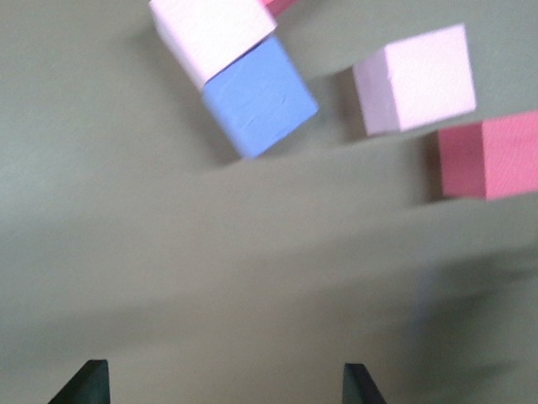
[INFO] left or right from the fingertips to the purple block located at x=259, y=98: right
[INFO] TCP advance needed to reach the purple block located at x=259, y=98: 125 millimetres
[INFO] up/down move to align with the purple block located at x=259, y=98 (tool frame): 145 millimetres up
